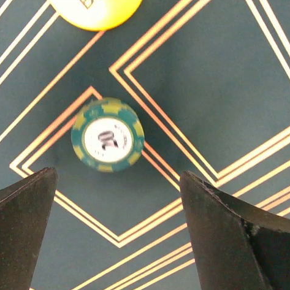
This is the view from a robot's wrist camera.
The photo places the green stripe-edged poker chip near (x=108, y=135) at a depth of 12.8 centimetres.
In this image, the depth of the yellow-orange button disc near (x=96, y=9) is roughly 11.2 centimetres.
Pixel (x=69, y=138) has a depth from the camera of 14.6 centimetres.
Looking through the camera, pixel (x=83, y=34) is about 11.9 centimetres away.
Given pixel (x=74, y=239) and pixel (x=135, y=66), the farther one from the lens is pixel (x=74, y=239).
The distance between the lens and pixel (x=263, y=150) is 16.1 centimetres.
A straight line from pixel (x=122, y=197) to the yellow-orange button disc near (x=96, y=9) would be 11.8 centimetres long.
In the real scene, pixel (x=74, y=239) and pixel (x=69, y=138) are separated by 9.2 centimetres, point to point.
